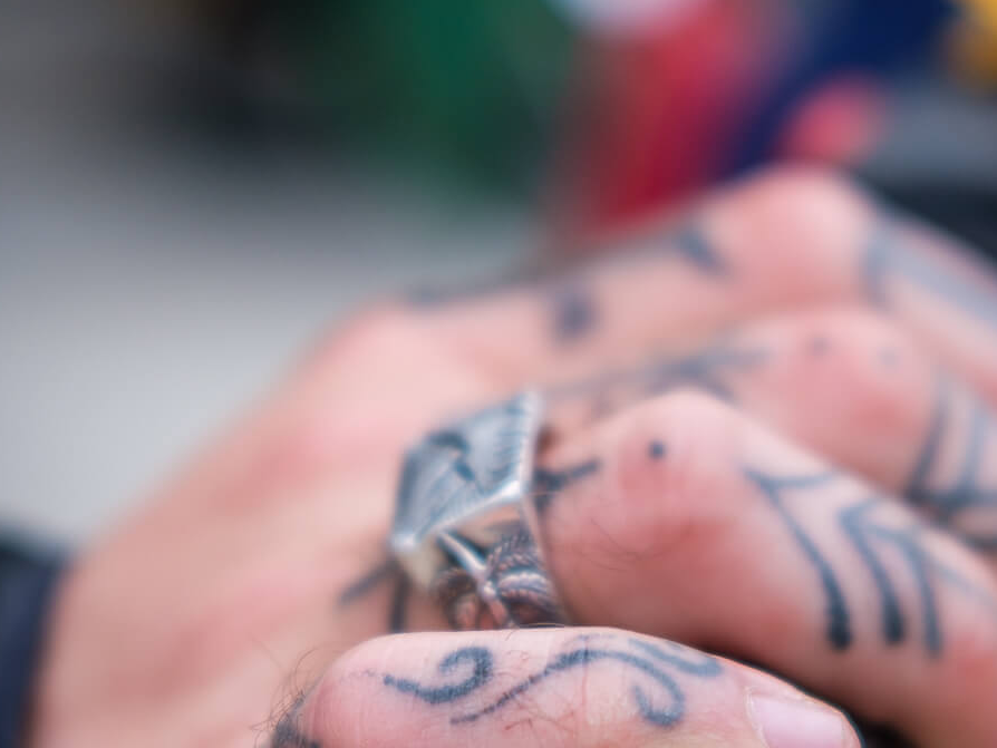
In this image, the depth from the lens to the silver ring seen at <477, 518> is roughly 22.8 centimetres.
